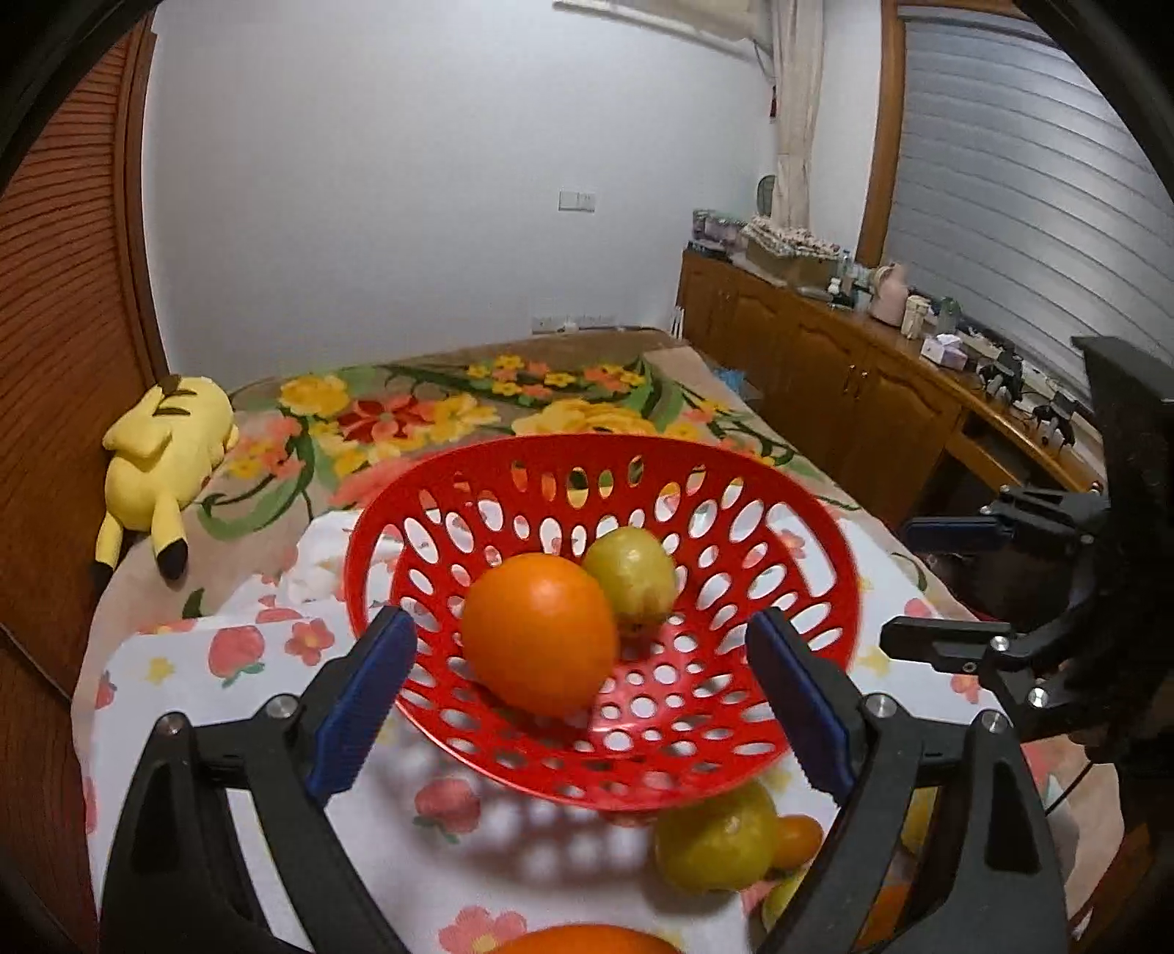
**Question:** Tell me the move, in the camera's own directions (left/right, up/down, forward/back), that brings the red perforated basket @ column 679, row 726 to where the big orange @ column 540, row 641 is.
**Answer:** left 7.1 centimeters; up 6.4 centimeters; back 3.0 centimeters

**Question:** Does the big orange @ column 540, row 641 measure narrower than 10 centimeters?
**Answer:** yes

